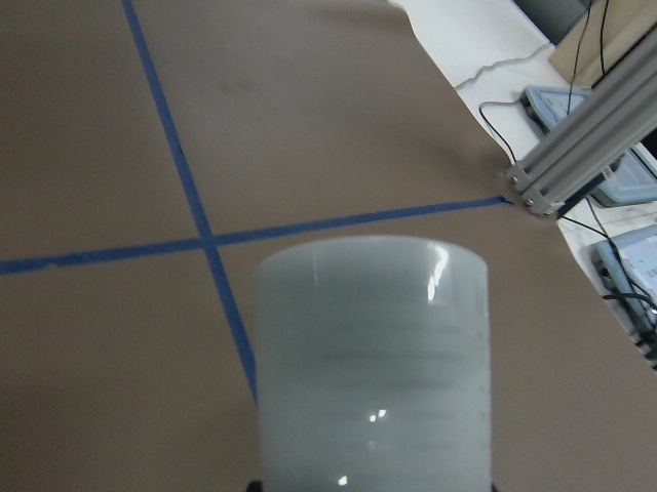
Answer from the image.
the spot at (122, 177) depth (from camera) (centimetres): 35.8
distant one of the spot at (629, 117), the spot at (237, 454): spot at (629, 117)
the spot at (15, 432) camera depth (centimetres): 24.5
